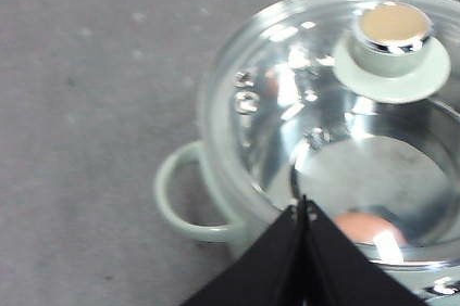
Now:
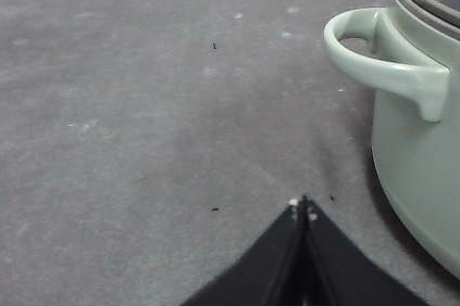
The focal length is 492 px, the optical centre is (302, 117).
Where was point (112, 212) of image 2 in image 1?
[22, 300]
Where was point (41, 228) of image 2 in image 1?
out of view
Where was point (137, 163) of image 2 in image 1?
[30, 243]
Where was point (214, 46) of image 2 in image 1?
[70, 81]
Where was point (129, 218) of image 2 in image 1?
[39, 303]
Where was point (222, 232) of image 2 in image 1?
[117, 299]
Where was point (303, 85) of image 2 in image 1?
[162, 121]
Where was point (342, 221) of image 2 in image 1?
[208, 266]
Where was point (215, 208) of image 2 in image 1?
[107, 277]
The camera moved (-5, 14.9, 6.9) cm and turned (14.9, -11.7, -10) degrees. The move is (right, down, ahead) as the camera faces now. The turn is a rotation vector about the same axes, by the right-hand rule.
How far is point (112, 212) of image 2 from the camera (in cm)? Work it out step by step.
Same point in image 1: (22, 300)
Lens distortion: small
With the camera's turn undone = (22, 300) rotated by (-14.9, 11.7, 10) degrees = (80, 389)
Parallax in y = 389 - 212 = 177 px
Pixels from centre = 389 - 117 = 272 px
Depth = (focal length * move down - pixels from centre * move ahead) / parallax = (492 * 14.9 - 272 * 6.9) / 177 = (7330.8 - 1876.8) / 177 = 5454 / 177 = 30.8 cm
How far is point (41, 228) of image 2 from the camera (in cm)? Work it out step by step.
Same point in image 1: out of view, so can't triangulate
Depth ≈ 30.1 cm
